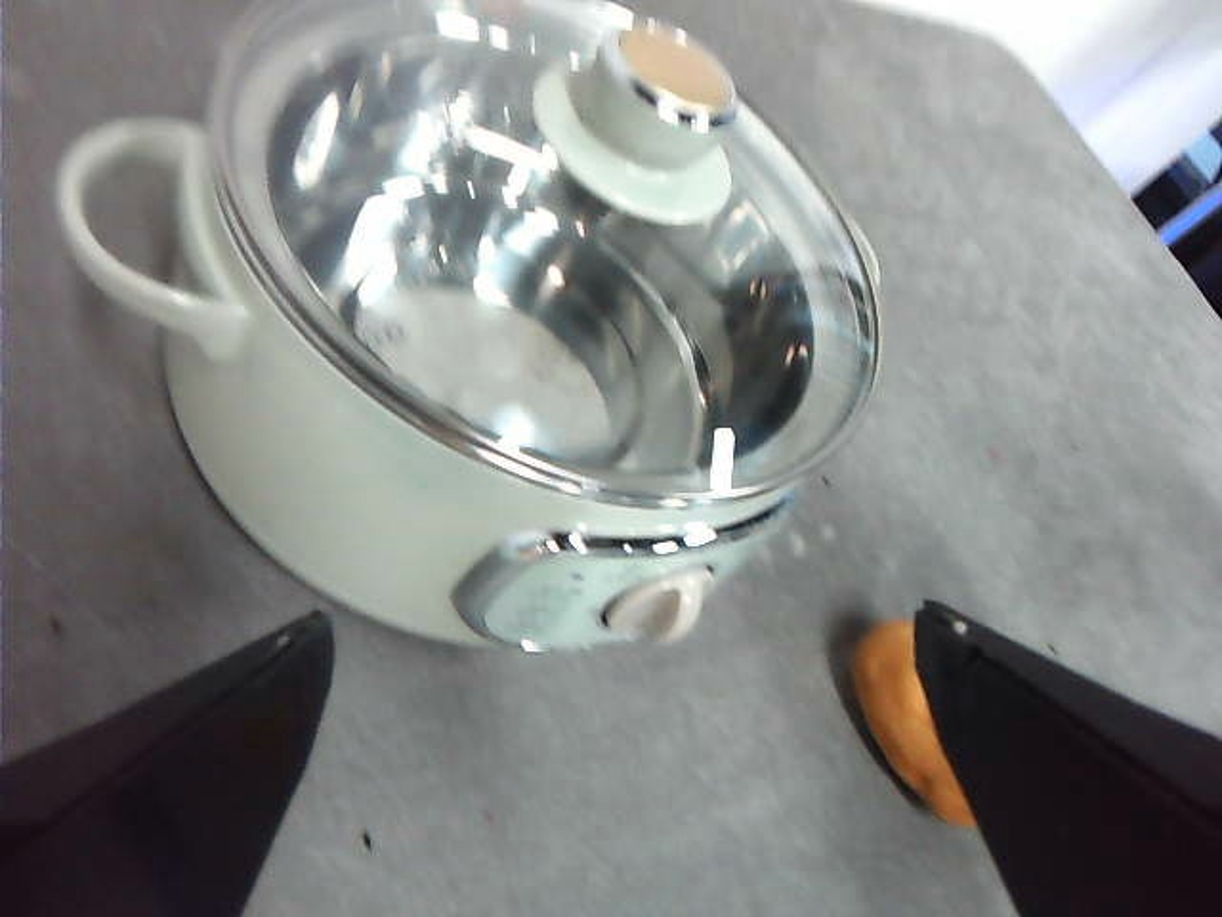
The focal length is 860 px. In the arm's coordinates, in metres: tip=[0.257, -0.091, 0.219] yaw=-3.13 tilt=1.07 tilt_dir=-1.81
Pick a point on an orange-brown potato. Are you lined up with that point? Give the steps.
Orange-brown potato: at (888, 688)
Going straight down, the gripper lands at: (359, 903)
Error right in the picture ≈ 0.215 m
Error up in the picture ≈ 0.099 m
Picture right, in the arm's axes = (cos(yaw), sin(yaw)) = (cos(-3.13), sin(-3.13)) = (-1.000, -0.012)
Picture up, in the arm's axes = (-sin(yaw), cos(yaw)) = (0.012, -1.000)
Move = error right × picture right + error up × picture up = 0.215 × (-1.000, -0.012) + 0.099 × (0.012, -1.000) = (-0.214, -0.102) m
Target = tip + move = (0.257, -0.091) + (-0.214, -0.102) = (0.043, -0.193) m
Distance to move = √((-0.214)² + (-0.102)²) = 0.237 m
Lined up (within 0.02 m)? 0.237 ≥ 0.02, so no
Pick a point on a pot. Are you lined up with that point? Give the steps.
Pot: at (520, 319)
Going straight down, the gripper lands at: (359, 903)
Error right in the picture ≈ 0.025 m
Error up in the picture ≈ 0.249 m
Picture right, in the arm's axes = (cos(yaw), sin(yaw)) = (cos(-3.13), sin(-3.13)) = (-1.000, -0.012)
Picture up, in the arm's axes = (-sin(yaw), cos(yaw)) = (0.012, -1.000)
Move = error right × picture right + error up × picture up = 0.025 × (-1.000, -0.012) + 0.249 × (0.012, -1.000) = (-0.022, -0.249) m
Target = tip + move = (0.257, -0.091) + (-0.022, -0.249) = (0.235, -0.340) m
Distance to move = √((-0.022)² + (-0.249)²) = 0.250 m
Lined up (within 0.02 m)? 0.250 ≥ 0.02, so no
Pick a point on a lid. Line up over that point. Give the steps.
Lid: at (489, 247)
Going straight down, the gripper lands at: (359, 903)
Error right in the picture ≈ 0.000 m
Error up in the picture ≈ 0.260 m
Picture right, in the arm's axes = (cos(yaw), sin(yaw)) = (cos(-3.13), sin(-3.13)) = (-1.000, -0.012)
Picture up, in the arm's axes = (-sin(yaw), cos(yaw)) = (0.012, -1.000)
Move = error right × picture right + error up × picture up = 0.000 × (-1.000, -0.012) + 0.260 × (0.012, -1.000) = (0.003, -0.260) m
Target = tip + move = (0.257, -0.091) + (0.003, -0.260) = (0.260, -0.351) m
Distance to move = √(0.003² + (-0.260)²) = 0.260 m
Already lined up (within 0.02 m)? 0.260 ≥ 0.02, so no
